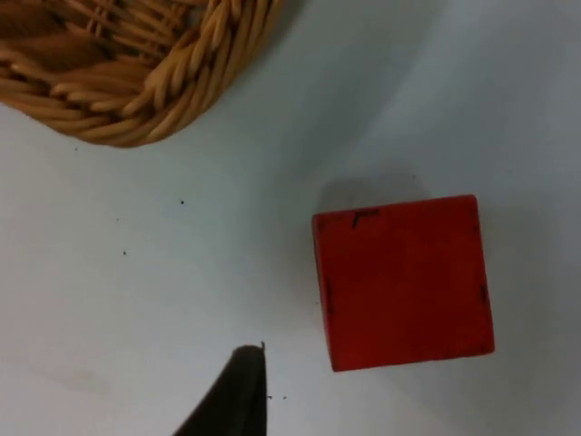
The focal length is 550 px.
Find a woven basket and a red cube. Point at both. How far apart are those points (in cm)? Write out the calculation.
Woven basket: at (136, 81), depth ≈ 17.8 cm
Red cube: at (404, 281), depth ≈ 16.6 cm
Offset in the image plane ≈ 10.4 cm
Depth offset = 17.8 − 16.6 = 1.2 cm
Straight-line distance = √(offset in the image plane² + depth offset²) = √(10.4² + 1.2²) = 10.5 cm
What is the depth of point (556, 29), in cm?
21.8
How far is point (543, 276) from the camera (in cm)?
21.5
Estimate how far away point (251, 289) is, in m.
0.216
